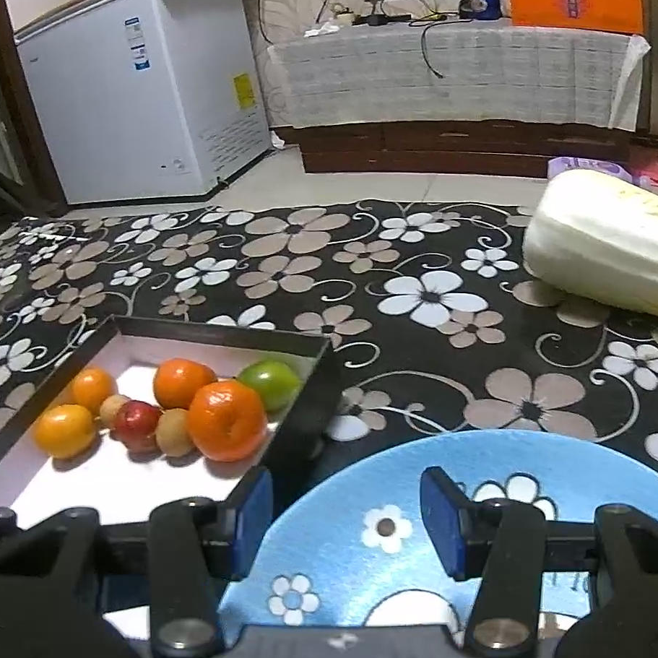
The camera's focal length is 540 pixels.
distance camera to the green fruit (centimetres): 30
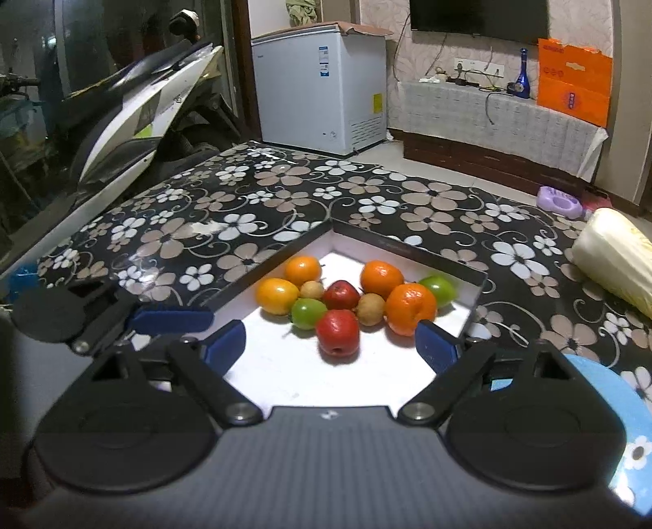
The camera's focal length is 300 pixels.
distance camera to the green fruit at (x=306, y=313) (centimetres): 24
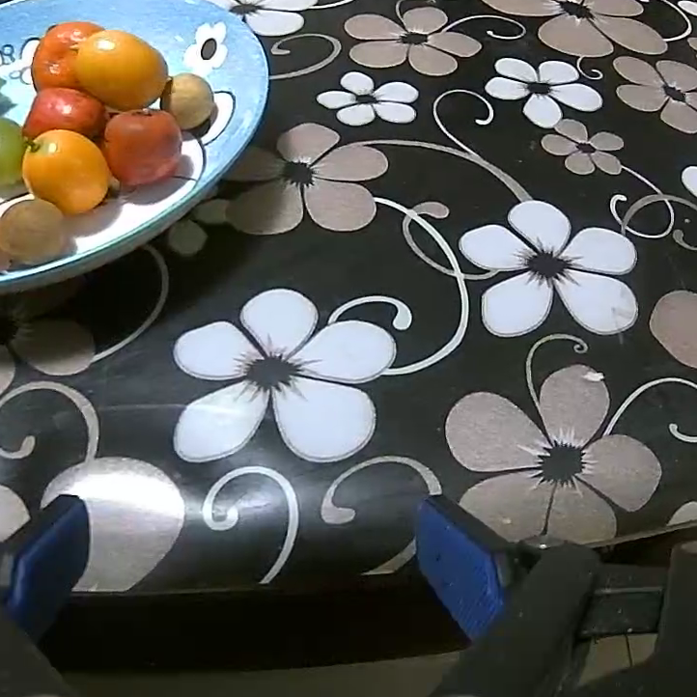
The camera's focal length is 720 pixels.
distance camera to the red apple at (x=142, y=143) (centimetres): 26
